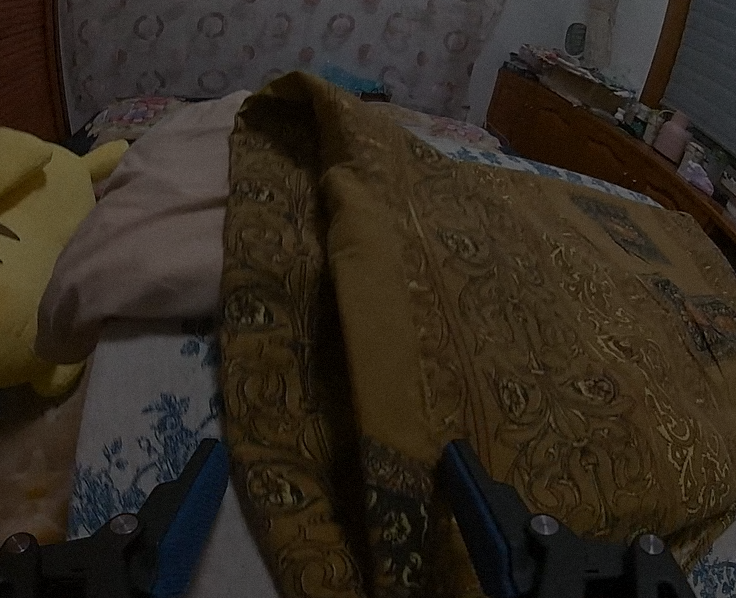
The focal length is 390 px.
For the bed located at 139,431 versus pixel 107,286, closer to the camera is the bed located at 139,431.
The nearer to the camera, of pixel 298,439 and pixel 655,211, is pixel 298,439.
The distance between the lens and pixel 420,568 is 9.5 cm.
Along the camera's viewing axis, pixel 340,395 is 13.9 cm out.
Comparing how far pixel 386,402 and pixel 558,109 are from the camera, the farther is pixel 558,109.
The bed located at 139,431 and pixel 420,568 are 10.6 cm apart.
